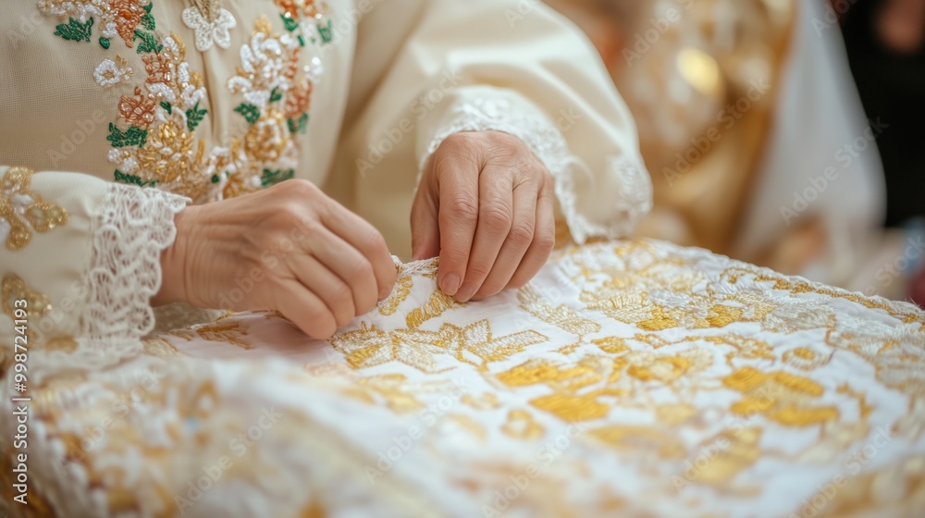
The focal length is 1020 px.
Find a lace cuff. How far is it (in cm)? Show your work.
Pixel: (555, 164)
Endpoints: (455, 106), (644, 215)
Apparent size = sqrt((644 - 455)^2 + (215 - 106)^2) = 218 px
Real size: about 10.5 cm
Depth = focal length * real size / apparent size = 1020 * 10.5 / 218 = 49.1 cm
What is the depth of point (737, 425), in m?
0.322
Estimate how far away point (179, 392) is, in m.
0.319
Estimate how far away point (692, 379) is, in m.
0.345
